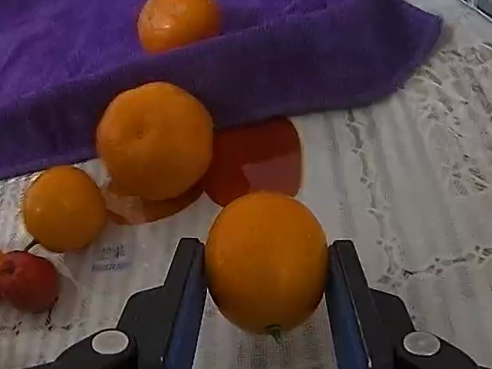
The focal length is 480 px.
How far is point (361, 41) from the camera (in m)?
0.18
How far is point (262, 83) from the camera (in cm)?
18.4
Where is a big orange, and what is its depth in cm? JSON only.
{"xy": [181, 13], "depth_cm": 21.5}
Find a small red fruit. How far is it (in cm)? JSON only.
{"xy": [26, 278], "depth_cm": 14.8}
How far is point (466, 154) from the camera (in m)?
0.16
